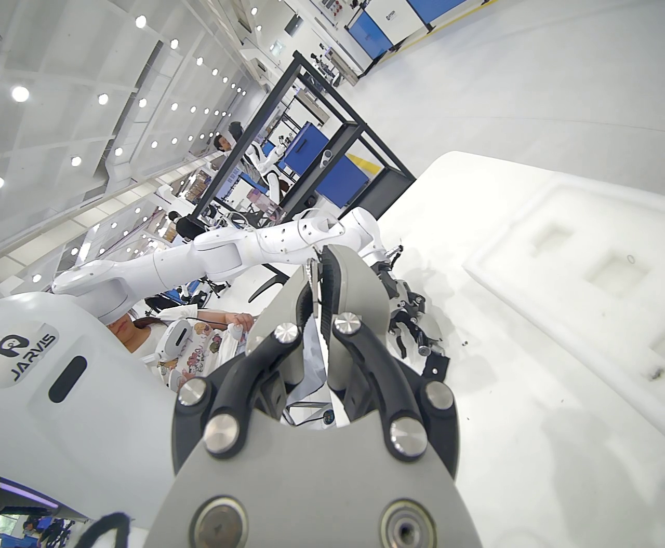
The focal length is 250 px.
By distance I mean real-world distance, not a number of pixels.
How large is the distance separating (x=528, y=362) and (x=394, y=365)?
0.34m

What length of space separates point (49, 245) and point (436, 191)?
5.37 meters

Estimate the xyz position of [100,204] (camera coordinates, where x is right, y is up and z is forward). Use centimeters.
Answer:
(-413.9, 114.4, 440.7)

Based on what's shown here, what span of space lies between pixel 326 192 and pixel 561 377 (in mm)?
2240

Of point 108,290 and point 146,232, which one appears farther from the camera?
point 146,232

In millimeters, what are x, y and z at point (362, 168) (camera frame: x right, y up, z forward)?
(433, 1065, 2689)

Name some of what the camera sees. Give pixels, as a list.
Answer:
- white ceiling (52, 52)

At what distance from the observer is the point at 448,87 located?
218.7 centimetres

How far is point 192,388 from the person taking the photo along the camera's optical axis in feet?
0.23

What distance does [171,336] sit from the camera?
2.427ft

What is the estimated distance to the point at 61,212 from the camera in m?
3.90

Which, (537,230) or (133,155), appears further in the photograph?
(133,155)

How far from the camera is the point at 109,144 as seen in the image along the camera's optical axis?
4.20m

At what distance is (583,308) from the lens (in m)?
0.26

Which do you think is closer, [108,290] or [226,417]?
[226,417]

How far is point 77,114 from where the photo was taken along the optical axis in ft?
10.28

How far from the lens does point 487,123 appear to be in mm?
1513

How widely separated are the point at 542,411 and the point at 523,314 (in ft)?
0.39
